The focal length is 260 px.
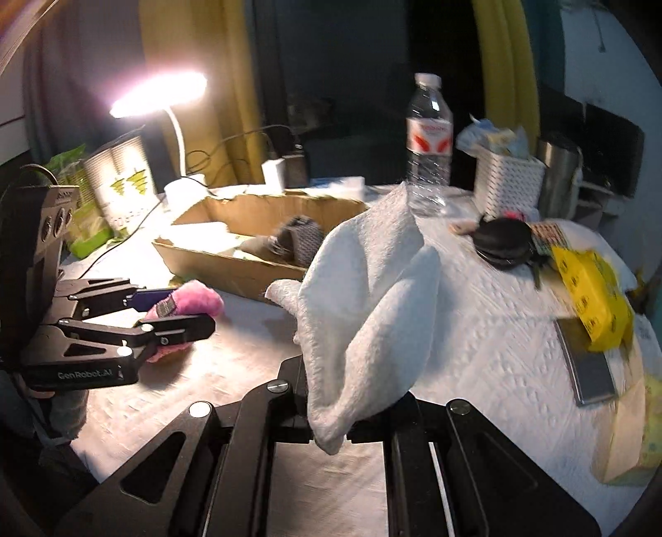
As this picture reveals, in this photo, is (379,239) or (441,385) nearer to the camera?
(379,239)

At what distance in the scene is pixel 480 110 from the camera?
2.140 feet

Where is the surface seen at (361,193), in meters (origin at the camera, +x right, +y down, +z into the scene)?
(0.061, -0.135, 0.433)

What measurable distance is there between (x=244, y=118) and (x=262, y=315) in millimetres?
550

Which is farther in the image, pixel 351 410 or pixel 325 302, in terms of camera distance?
pixel 325 302

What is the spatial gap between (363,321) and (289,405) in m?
0.04

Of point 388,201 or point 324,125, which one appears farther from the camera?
point 324,125

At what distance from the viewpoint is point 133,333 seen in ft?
0.35

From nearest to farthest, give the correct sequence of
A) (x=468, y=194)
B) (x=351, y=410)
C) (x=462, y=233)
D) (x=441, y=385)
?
(x=351, y=410) < (x=441, y=385) < (x=462, y=233) < (x=468, y=194)

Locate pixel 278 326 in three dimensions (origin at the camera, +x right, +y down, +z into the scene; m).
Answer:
(-0.047, 0.056, 0.243)

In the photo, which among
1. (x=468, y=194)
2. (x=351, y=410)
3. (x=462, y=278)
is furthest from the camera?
(x=468, y=194)

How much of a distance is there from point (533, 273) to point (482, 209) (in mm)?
162

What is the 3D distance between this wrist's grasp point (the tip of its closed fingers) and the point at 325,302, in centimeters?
3.7

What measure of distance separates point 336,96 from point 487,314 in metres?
0.77

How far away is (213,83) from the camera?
1.558 ft

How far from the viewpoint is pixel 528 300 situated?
0.718 feet

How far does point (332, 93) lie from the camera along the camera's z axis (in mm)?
673

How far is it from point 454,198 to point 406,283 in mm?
420

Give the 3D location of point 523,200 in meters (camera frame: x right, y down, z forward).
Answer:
(0.315, -0.112, 0.309)

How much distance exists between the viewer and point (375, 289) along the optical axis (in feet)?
0.32

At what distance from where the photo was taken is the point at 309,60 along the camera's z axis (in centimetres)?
60.7

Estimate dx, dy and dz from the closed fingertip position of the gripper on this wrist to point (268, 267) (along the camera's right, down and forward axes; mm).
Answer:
(-51, -38, 83)

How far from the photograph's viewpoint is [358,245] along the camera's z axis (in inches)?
4.23

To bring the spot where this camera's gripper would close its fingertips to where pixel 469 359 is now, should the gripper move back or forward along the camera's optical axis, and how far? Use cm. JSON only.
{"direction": "forward", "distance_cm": 5.7}

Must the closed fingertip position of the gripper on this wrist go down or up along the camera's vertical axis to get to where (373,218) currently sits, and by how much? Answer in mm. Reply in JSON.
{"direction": "up", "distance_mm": 58}

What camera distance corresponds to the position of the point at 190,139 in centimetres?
52.8

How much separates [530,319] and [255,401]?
0.27m
